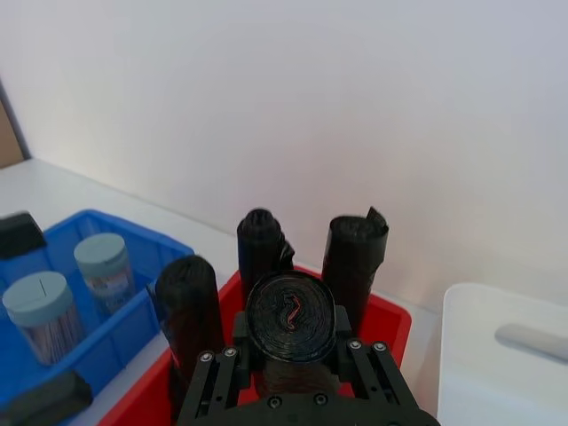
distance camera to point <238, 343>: 144 mm
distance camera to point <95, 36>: 465 mm
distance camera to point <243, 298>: 332 mm
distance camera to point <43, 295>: 309 mm
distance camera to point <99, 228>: 441 mm
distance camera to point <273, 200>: 463 mm
